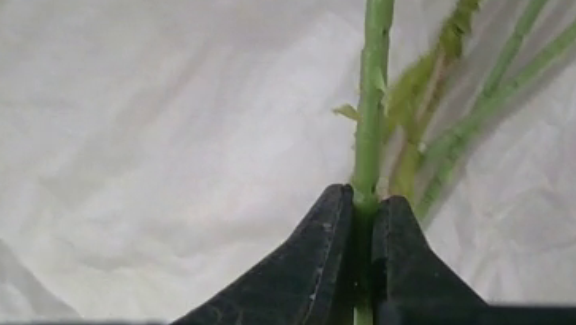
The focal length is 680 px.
If I drew a straight line from pixel <232, 152> to pixel <400, 241>, how long would it be? Use inches. Round it. Tell me briefly.

roughly 7 inches

Along the viewing direction, how far away is pixel <232, 152>? Use inches. Round it. Answer in a sentence.

That's 11 inches.

Could you estimate how far pixel <400, 241> is from the camera? Use inches. Round it. Tell me briefly.

Depth: 4 inches.

Which of the two, pixel <11, 119> or pixel <292, 256>, is further from the camera? Answer in a sentence.

Pixel <11, 119> is farther.

In terms of distance to the camera, which is greater: pixel <548, 46> or pixel <237, 61>? Answer in a sentence.

The farther one is pixel <237, 61>.

